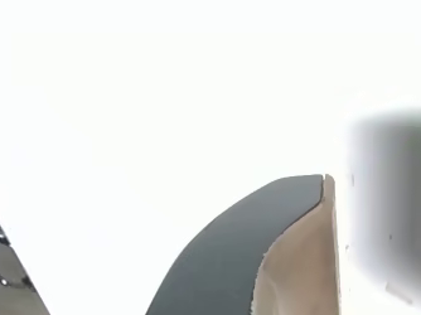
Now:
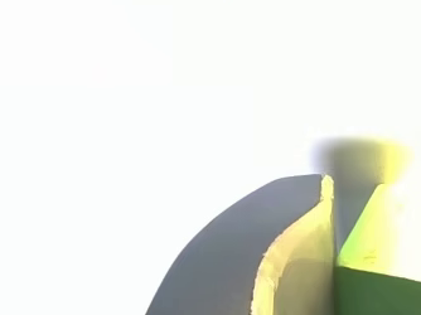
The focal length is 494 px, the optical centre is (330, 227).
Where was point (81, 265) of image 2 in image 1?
[138, 183]
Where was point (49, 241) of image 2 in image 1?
[107, 160]
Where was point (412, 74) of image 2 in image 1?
out of view
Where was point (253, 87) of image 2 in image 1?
out of view
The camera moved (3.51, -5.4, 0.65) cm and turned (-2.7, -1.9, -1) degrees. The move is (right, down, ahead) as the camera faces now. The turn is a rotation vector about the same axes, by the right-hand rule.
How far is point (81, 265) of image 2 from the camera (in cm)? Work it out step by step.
Match in image 1: (138, 183)
Lens distortion: small
Without the rotation = (138, 183) rotated by (2.7, 1.9, 1) degrees = (157, 157)
Shift in y = 157 − 265 = -108 px
Pixels from centre = 157 − 227 = -70 px
Depth = (focal length × move down − pixels from centre × move ahead) / shift = (494 × (-5.4) − (-70) × 0.65) / (-108) = (-2667.6 − (-45.5)) / (-108) = -2622.1 / (-108) = 24.3 cm
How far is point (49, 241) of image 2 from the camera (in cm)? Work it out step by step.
Match in image 1: (107, 160)
Lens distortion: small
Without the rotation = (107, 160) rotated by (2.7, 1.9, 1) degrees = (126, 134)
Shift in y = 134 − 241 = -107 px
Pixels from centre = 134 − 227 = -93 px
Depth = (focal length × move down − pixels from centre × move ahead) / shift = (494 × (-5.4) − (-93) × 0.65) / (-107) = (-2667.6 − (-60.45)) / (-107) = -2607.15 / (-107) = 24.4 cm
